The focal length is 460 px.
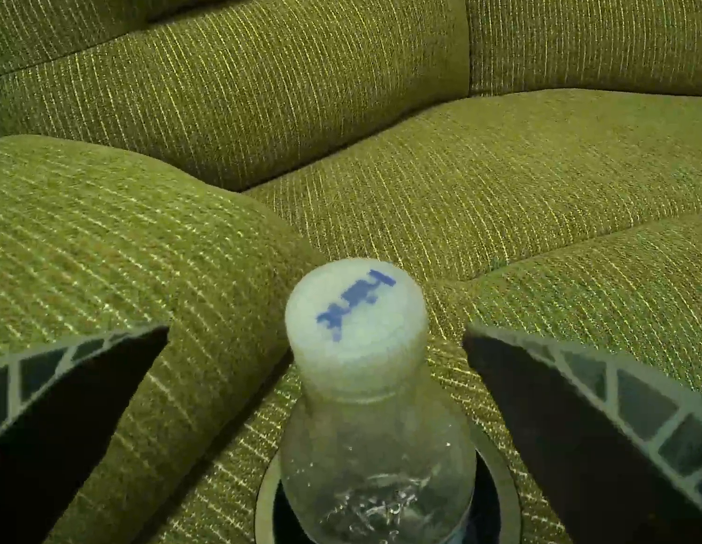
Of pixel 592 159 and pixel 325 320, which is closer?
pixel 325 320

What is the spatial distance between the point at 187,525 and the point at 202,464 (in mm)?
27

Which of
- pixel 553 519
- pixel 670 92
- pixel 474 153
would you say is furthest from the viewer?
pixel 670 92

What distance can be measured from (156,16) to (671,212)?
21.56 inches

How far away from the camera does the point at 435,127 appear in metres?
0.558

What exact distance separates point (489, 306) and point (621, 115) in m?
0.388

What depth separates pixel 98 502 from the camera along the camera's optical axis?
16.1 cm

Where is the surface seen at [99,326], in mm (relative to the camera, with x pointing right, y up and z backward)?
(-99, -23, -172)

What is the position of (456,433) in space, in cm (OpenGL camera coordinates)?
(3.3, -5.0, -14.5)

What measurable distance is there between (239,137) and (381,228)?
0.202 metres

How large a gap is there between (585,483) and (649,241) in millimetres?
354

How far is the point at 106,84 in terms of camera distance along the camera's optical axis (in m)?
0.399

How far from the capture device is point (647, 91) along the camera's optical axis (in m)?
0.624

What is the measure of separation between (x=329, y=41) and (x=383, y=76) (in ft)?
0.287

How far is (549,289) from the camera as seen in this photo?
336 millimetres

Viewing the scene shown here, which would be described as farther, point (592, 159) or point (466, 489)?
point (592, 159)

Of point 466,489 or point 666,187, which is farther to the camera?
point 666,187

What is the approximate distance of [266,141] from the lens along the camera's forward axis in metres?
0.498

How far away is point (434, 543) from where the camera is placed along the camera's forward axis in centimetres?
14.3

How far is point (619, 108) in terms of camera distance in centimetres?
56.2

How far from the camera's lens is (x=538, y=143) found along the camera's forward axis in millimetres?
491

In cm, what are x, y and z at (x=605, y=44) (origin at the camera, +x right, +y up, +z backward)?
(36.8, 31.5, -59.7)

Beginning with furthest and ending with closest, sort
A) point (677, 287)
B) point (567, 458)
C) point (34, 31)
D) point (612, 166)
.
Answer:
point (612, 166) → point (34, 31) → point (677, 287) → point (567, 458)
